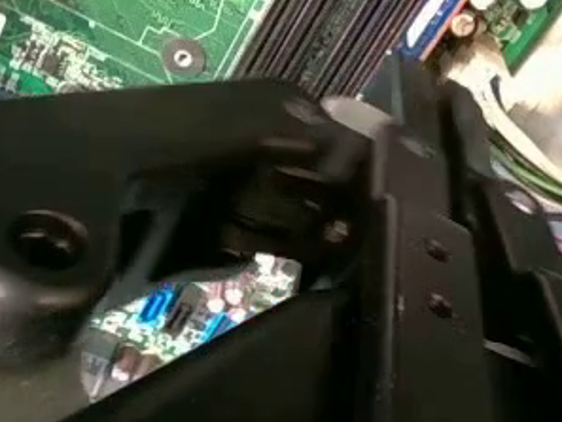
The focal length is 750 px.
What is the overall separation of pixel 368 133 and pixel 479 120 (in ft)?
0.101

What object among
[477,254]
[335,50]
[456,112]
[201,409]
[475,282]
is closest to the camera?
[201,409]

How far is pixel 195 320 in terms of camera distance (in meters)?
0.265

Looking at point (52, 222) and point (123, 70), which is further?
point (123, 70)

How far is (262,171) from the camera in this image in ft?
0.340

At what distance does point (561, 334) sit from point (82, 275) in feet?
0.174

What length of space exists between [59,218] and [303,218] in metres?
0.042

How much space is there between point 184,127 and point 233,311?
167mm

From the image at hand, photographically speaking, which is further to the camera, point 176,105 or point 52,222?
point 176,105

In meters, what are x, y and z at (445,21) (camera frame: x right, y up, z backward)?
(0.037, 0.042, -0.161)

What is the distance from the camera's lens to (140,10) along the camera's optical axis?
0.203m

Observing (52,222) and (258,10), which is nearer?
(52,222)

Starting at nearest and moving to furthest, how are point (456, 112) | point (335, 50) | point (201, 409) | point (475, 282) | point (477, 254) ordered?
point (201, 409) → point (475, 282) → point (477, 254) → point (456, 112) → point (335, 50)

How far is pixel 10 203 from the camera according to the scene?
7.4 centimetres

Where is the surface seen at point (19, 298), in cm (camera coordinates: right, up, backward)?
(-2.2, -0.7, -6.8)

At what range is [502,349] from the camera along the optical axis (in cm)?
9.3

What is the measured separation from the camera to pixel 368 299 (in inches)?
3.31

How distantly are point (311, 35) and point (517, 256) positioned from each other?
11.2 cm

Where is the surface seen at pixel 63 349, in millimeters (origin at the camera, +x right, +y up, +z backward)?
(-20, -12, -74)

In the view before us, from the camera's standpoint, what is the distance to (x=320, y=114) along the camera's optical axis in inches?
4.47

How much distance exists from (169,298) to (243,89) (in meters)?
0.158

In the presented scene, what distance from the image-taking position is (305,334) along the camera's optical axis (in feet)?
0.269

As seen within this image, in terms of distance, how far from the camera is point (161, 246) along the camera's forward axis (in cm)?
9.9
